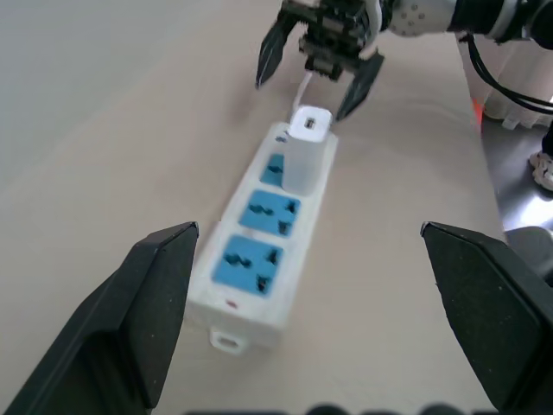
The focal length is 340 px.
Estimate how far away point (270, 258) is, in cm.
19.9
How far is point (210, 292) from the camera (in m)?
0.181
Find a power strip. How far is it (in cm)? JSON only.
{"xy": [246, 272], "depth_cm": 18.8}
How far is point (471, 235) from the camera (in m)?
0.083
